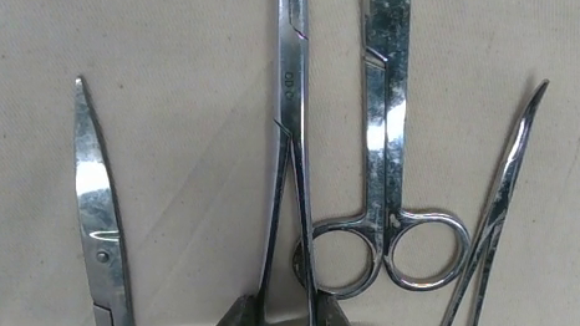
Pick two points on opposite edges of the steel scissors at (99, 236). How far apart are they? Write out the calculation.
Real size ≈ 1.1 cm
Edges: (81, 240), (121, 233)
Size in pixels = √((121 − 81)² + (240 − 233)²) = 41 px
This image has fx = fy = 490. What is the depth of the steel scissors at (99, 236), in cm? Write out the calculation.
Distance from the camera = focal length × real size ÷ size in pixels = 490 × 1.1 ÷ 41 = 13.1 cm
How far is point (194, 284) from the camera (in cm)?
14.2
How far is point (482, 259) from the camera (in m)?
0.15
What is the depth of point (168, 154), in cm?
12.2
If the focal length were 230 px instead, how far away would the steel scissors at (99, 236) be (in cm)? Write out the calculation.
Distance from the camera = focal length × real size ÷ size in pixels = 230 × 1.1 ÷ 41 = 6.2 cm
